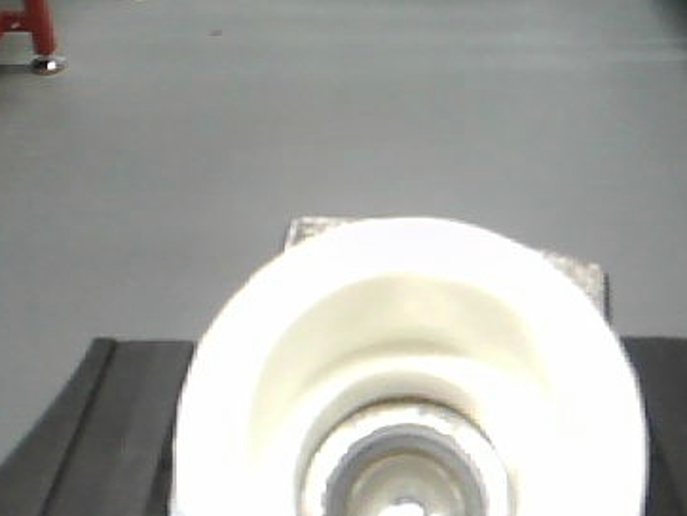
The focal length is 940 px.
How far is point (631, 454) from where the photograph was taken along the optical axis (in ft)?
0.329

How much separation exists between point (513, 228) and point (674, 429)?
68.42 inches

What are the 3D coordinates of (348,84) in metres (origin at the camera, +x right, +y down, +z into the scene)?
(0.010, -0.426, 2.299)

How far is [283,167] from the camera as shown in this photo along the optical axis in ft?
6.650

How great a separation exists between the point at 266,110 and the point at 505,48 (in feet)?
2.168

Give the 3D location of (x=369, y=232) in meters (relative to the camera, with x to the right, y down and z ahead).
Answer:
(0.003, -0.003, 0.114)

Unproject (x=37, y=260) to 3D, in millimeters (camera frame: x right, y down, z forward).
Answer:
(-569, 2, 1827)

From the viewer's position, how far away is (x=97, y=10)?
2679 mm

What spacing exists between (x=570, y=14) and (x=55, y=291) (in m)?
1.567

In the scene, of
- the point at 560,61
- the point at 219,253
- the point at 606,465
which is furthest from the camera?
the point at 560,61

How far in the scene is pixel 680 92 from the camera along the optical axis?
220.1 cm

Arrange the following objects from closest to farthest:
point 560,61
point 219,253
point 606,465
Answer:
point 606,465, point 219,253, point 560,61

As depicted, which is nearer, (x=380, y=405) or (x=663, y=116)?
(x=380, y=405)

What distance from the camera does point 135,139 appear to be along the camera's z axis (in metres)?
2.137

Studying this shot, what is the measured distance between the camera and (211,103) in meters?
2.251

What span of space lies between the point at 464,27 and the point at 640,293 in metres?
1.095

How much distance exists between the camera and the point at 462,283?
0.111 m

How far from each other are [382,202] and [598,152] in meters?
0.501

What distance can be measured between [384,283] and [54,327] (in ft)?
5.413

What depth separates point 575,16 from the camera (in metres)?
2.533

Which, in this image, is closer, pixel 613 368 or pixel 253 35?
pixel 613 368

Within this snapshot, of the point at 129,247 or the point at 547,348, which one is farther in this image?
the point at 129,247

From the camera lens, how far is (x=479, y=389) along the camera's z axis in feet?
0.377
